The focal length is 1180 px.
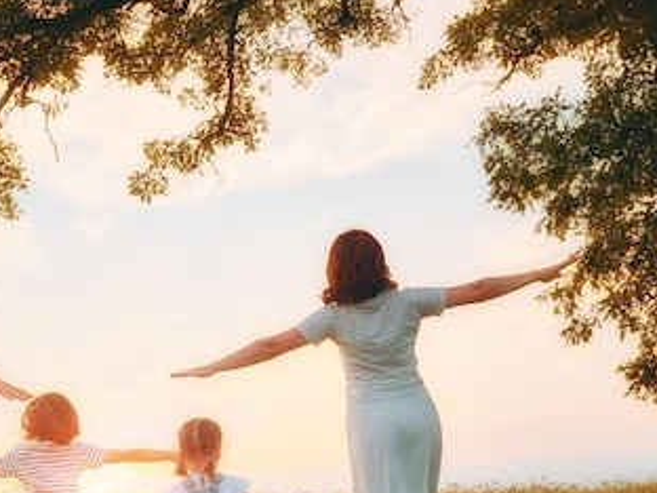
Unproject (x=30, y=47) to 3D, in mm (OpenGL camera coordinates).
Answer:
(-3733, 2500, -14670)

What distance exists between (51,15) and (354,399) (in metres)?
9.01

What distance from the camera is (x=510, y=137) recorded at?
18913mm

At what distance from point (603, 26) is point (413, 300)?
1331 centimetres

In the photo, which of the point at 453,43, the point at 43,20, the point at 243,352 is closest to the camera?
the point at 243,352

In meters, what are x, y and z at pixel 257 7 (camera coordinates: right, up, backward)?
(-1.14, 3.81, -19.12)

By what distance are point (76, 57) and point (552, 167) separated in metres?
7.17

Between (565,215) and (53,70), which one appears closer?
(53,70)

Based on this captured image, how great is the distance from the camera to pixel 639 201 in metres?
18.3

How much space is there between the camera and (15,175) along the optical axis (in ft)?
53.1

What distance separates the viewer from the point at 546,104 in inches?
739

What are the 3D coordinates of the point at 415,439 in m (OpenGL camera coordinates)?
(0.53, -1.17, -7.17)

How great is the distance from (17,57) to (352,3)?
271 inches

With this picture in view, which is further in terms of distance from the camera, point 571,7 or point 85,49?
point 571,7

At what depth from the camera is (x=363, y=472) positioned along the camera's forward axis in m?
7.18

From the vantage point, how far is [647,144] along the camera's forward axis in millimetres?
17291

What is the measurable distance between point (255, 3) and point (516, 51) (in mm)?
4855

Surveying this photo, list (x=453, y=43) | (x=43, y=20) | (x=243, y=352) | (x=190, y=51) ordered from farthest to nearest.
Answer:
(x=453, y=43)
(x=190, y=51)
(x=43, y=20)
(x=243, y=352)

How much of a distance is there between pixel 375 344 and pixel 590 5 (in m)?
12.7

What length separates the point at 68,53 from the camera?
1521 cm

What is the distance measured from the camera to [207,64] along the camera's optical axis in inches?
731

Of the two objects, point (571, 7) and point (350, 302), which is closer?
point (350, 302)

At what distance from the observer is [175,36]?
56.4ft
